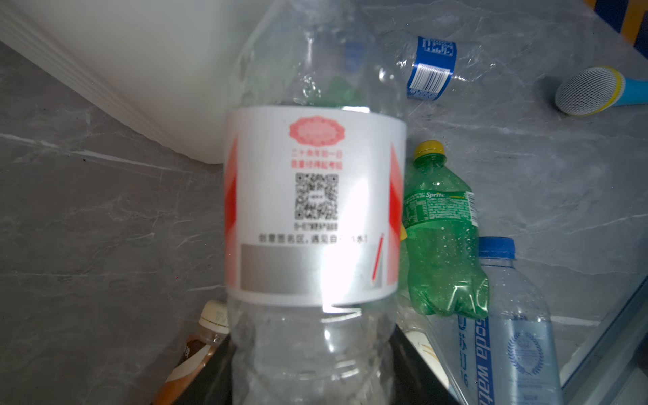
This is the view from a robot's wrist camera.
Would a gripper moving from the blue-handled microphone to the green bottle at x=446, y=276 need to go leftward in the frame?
yes

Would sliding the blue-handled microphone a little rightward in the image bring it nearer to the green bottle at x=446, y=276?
no

